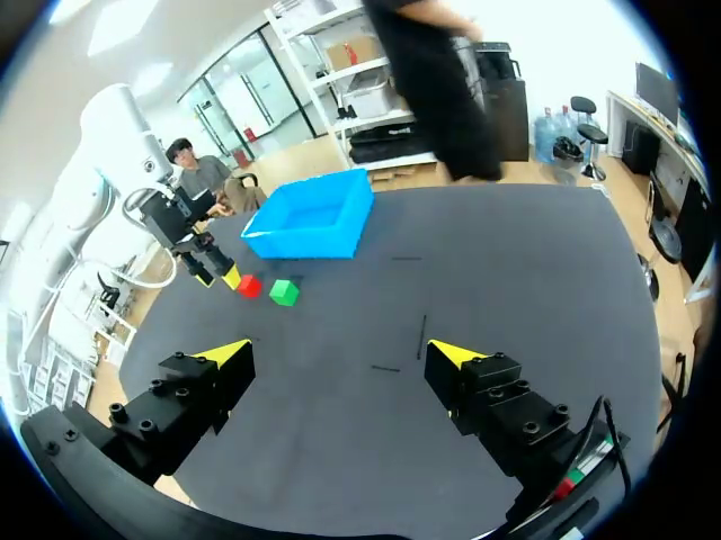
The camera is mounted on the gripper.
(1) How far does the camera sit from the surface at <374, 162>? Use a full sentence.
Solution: In this image, the depth of the surface at <374, 162> is roughly 1810 mm.
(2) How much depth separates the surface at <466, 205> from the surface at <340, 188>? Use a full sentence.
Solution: The depth of the surface at <340, 188> exceeds that of the surface at <466, 205> by 100 mm.
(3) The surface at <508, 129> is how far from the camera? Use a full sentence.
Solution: The surface at <508, 129> has a depth from the camera of 1262 mm.
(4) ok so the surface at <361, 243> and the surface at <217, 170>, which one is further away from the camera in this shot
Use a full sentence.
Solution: Looking at the surface at <361, 243> and the surface at <217, 170>, the one further back is the surface at <217, 170>.
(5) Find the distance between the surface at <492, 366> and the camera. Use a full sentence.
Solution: The surface at <492, 366> appears at a camera distance of 69 mm.
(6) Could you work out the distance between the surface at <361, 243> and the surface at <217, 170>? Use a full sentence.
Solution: The surface at <217, 170> lies at a distance from the surface at <361, 243> of about 1682 mm.
